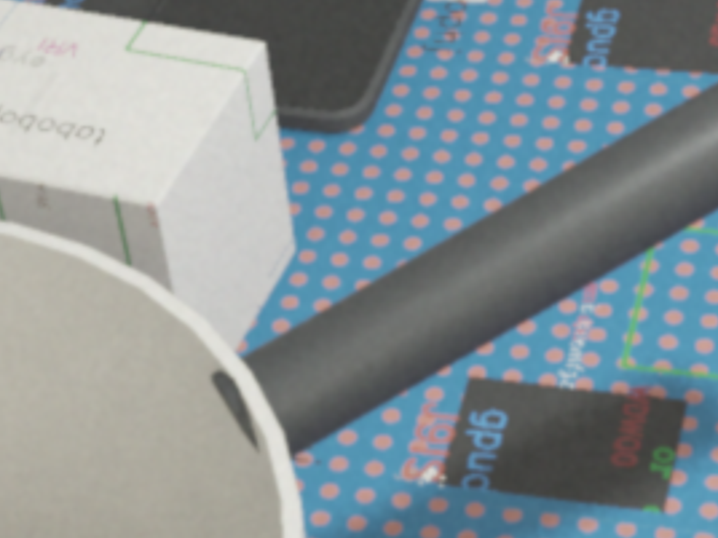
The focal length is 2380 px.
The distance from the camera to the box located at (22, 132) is 0.577 metres.
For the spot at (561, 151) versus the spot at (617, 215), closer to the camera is the spot at (617, 215).
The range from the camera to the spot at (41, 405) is 0.516 metres.
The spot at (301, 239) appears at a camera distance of 0.646 metres.
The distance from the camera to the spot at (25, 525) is 0.548 metres.
